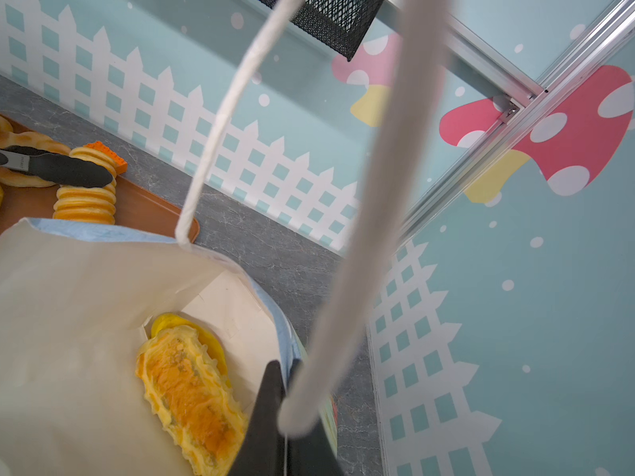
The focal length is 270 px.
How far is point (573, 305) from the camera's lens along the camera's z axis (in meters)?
0.337

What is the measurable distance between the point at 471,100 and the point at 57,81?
783 mm

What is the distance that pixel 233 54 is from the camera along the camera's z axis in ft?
1.450

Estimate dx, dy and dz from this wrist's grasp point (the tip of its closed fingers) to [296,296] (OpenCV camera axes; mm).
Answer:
(-29, 53, 402)

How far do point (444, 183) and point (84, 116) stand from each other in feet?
2.484

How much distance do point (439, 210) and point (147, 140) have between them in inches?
25.05

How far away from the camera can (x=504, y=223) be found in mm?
450

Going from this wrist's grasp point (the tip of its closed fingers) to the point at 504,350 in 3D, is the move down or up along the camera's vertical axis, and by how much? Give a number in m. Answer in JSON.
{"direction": "down", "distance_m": 0.086}

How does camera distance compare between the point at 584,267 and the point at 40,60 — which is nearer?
the point at 584,267

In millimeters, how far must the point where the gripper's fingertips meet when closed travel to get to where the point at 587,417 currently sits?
349

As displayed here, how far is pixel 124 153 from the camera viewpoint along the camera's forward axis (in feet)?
1.529

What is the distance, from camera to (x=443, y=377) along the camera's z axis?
0.429 m

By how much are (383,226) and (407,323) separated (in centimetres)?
48.9

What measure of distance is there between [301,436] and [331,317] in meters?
0.033

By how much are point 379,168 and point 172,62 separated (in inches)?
20.93

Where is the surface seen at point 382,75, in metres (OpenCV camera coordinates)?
(0.109, -0.263, 0.465)

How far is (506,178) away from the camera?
480 mm

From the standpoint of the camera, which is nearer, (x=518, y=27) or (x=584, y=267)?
(x=584, y=267)

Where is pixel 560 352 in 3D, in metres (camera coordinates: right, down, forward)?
(0.261, 0.115, 0.329)

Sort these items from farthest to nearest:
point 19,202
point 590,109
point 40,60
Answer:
point 40,60, point 590,109, point 19,202

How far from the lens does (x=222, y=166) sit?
0.566 meters

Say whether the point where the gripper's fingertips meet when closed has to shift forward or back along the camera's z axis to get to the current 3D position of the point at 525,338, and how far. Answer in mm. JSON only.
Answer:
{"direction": "forward", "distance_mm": 267}

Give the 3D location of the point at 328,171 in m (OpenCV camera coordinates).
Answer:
(0.019, -0.135, 0.572)

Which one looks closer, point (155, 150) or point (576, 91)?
point (576, 91)

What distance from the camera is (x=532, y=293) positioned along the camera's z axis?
376mm

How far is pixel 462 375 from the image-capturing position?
0.408 m

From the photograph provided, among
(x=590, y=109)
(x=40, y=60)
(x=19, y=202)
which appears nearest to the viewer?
(x=19, y=202)
